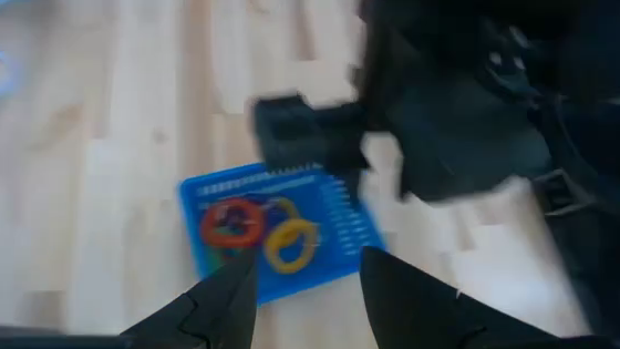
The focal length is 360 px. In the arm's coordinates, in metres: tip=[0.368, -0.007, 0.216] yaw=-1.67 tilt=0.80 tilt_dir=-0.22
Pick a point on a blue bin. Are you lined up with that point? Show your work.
Blue bin: pixel (314, 190)
Spot straight below the gripper: (264, 333)
Error right in the picture ≈ 0.050 m
Error up in the picture ≈ 0.139 m
Picture right, in the arm's axes = (cos(yaw), sin(yaw)) = (cos(-1.67), sin(-1.67)) = (-0.099, -0.995)
Picture up, in the arm's axes = (-sin(yaw), cos(yaw)) = (0.995, -0.099)
Move = error right * picture right + error up * picture up = 0.050 * (-0.099, -0.995) + 0.139 * (0.995, -0.099) = (0.133, -0.064) m
Target = tip + move = (0.368, -0.007) + (0.133, -0.064) = (0.501, -0.071) m
Distance to move = sqrt(0.133^2 + (-0.064)^2) = 0.148 m
Lined up (within 0.02 m)? 0.148 >= 0.02, so no
